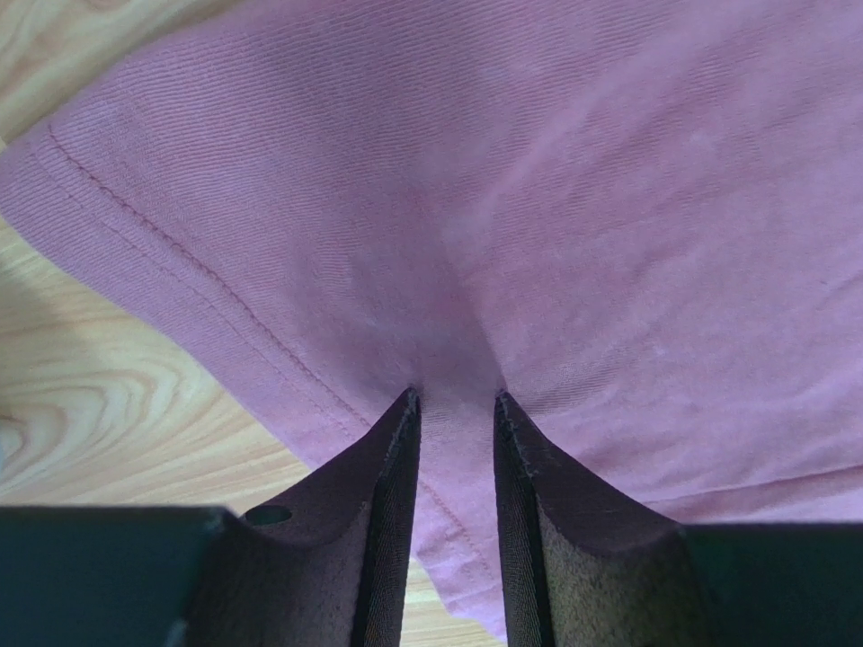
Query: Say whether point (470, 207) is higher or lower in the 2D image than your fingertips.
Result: Point (470, 207) is higher in the 2D image.
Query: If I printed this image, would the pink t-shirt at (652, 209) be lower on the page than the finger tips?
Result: No.
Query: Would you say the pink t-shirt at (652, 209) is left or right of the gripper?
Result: For the pink t-shirt at (652, 209), it's right.
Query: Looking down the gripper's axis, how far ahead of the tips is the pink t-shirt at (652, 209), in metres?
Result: Around 0.009 metres forward.
